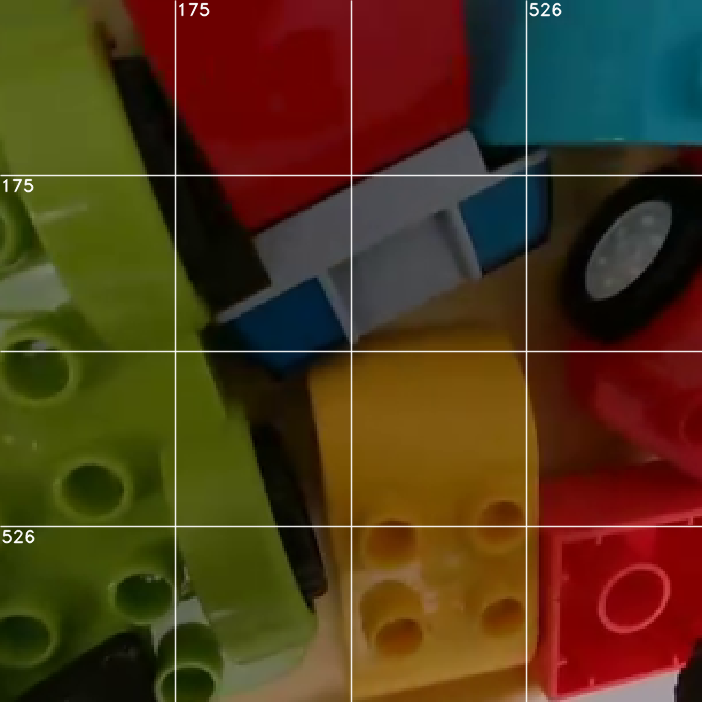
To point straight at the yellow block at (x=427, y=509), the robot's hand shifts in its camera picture up.
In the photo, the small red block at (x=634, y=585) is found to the right of the gripper.
